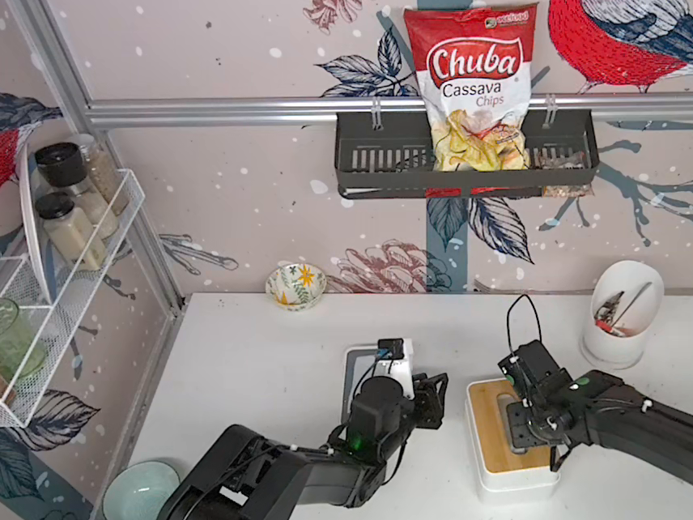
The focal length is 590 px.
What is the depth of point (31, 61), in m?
0.849
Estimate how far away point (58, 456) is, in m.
0.900
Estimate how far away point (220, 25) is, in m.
0.871
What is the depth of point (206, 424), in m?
1.038
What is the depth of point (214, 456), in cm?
54.7
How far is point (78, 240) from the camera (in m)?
0.783
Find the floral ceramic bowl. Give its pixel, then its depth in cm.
(294, 286), 122.3 cm
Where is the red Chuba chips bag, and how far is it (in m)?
(475, 65), 0.811 m
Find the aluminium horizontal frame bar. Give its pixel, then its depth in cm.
(685, 108), 96.1 cm
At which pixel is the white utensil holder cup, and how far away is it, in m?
(627, 300), 1.057 m
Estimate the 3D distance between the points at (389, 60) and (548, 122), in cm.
26.9
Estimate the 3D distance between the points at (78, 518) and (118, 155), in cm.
60.6
